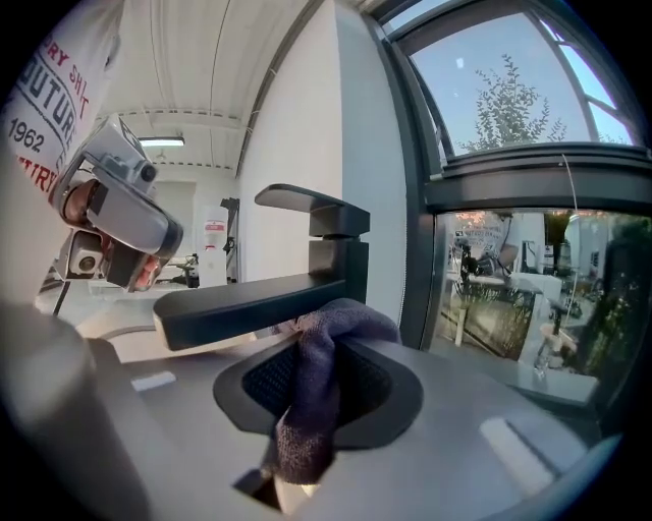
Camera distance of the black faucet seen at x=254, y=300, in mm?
69 mm
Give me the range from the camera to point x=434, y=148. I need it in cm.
32.0 cm
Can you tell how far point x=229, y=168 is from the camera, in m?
3.364 m
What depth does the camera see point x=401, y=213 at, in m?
0.357 m
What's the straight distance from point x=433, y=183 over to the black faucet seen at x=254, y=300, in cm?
48.7 cm
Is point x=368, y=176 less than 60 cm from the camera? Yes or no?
yes
